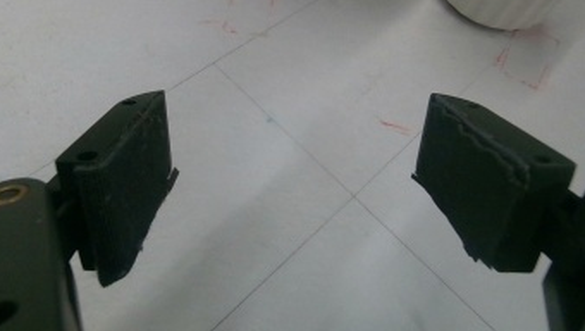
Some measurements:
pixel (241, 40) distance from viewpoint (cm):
18.9
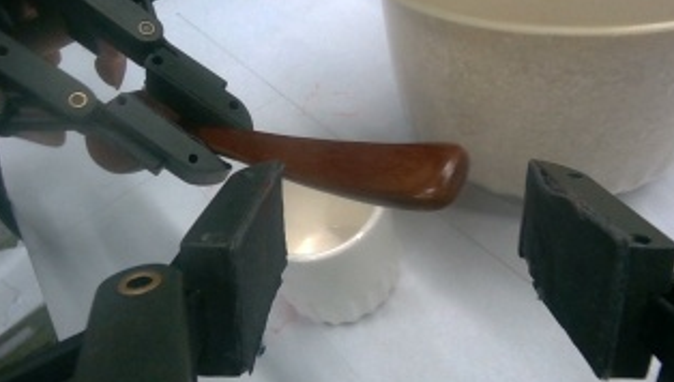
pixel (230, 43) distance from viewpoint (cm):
42.2
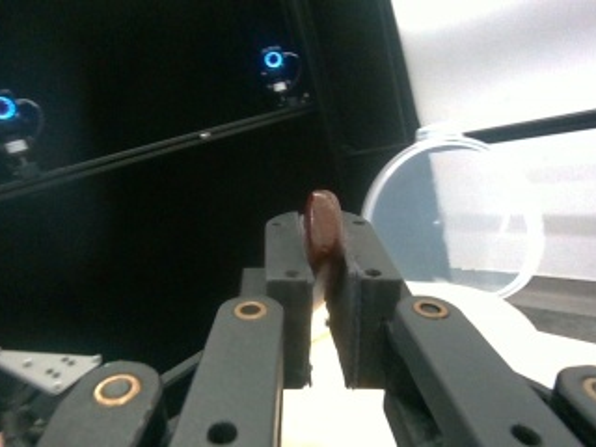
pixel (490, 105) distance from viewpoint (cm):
148.4
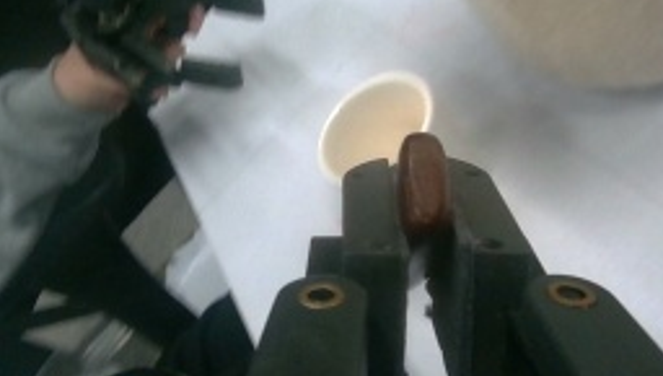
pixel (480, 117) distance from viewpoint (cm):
31.8
